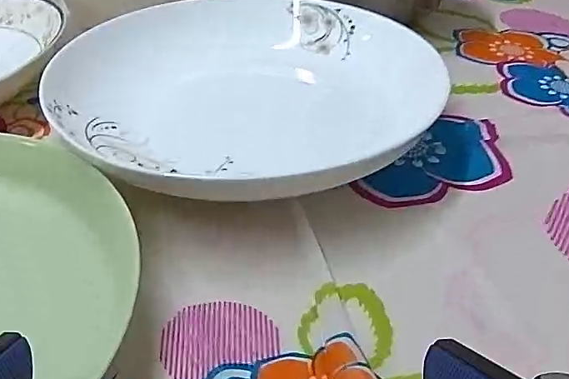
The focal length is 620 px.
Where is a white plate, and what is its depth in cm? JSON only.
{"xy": [241, 97], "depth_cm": 30.2}
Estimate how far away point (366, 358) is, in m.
0.175
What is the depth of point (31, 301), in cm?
19.7
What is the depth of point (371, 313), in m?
0.190
